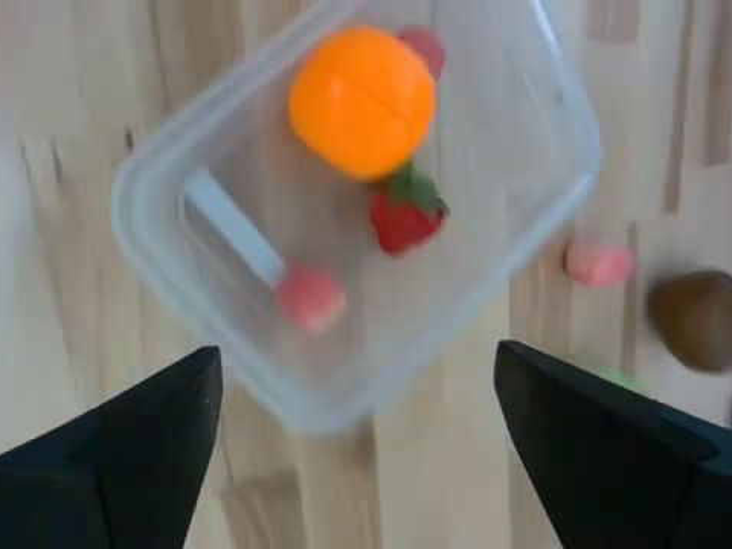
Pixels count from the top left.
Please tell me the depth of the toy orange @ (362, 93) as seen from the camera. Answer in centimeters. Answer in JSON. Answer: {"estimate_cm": 17}
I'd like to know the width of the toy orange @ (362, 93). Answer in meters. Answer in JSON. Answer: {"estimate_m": 0.05}
